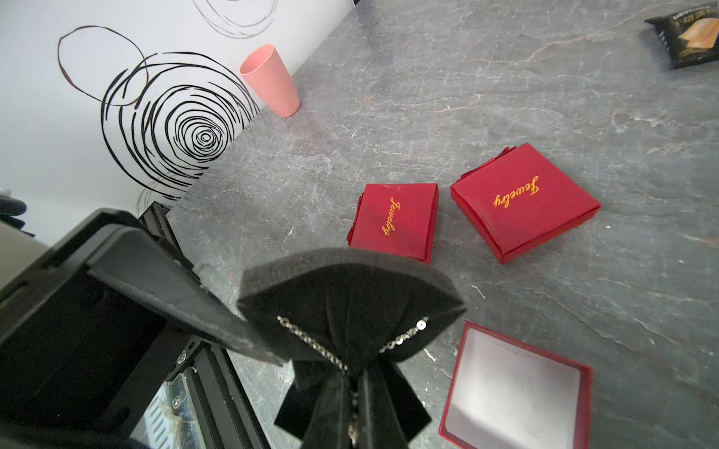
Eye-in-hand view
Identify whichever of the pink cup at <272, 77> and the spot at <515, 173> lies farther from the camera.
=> The pink cup at <272, 77>.
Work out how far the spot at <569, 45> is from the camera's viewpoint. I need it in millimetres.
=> 326 mm.
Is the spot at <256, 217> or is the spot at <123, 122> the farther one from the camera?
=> The spot at <123, 122>.
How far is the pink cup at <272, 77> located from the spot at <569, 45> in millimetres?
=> 444 mm.
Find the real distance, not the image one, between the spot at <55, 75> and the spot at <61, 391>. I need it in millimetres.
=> 585 mm.
